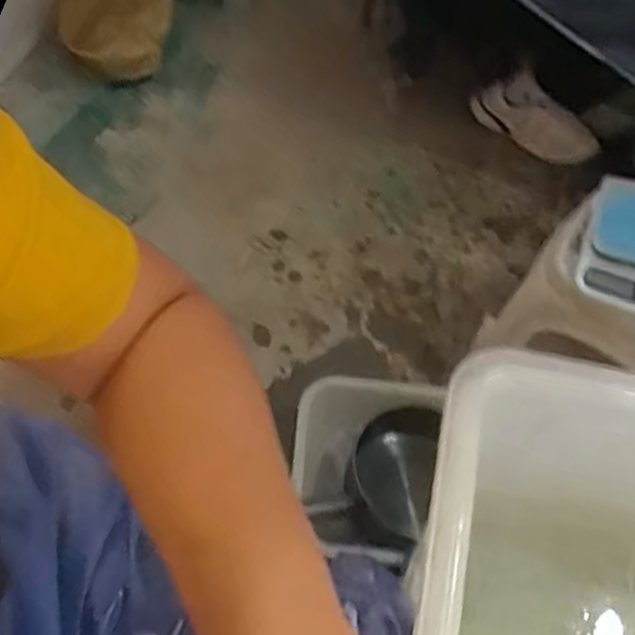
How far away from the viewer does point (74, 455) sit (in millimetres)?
489

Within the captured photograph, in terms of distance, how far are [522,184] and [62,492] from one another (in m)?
0.714

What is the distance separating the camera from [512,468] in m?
0.631

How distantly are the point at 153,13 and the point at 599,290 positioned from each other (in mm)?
887

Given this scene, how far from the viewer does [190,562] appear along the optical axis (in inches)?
9.70

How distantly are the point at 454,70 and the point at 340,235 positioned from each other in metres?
0.284

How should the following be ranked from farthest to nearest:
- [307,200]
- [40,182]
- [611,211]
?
[307,200] → [611,211] → [40,182]

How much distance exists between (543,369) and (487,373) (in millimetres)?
40

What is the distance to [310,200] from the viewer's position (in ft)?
3.444

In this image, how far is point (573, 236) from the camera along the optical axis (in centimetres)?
73.4

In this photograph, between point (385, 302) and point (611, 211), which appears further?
point (385, 302)

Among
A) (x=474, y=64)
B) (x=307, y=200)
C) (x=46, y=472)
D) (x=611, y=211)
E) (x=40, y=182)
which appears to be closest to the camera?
(x=40, y=182)

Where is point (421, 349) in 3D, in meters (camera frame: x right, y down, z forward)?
(0.136, 0.041, 0.936)

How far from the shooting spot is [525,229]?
3.094ft

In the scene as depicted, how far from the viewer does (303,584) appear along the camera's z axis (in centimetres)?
21.6

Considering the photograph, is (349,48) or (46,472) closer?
(46,472)

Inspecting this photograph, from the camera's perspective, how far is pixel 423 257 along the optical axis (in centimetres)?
97.2

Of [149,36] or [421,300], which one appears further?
[149,36]

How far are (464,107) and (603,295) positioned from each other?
408mm

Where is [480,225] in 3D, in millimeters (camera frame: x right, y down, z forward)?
(218, -125, 955)

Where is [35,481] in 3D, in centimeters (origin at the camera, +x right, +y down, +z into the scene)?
(-18.9, 11.0, 47.0)

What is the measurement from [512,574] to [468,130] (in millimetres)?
605

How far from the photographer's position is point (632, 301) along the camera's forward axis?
0.699 m
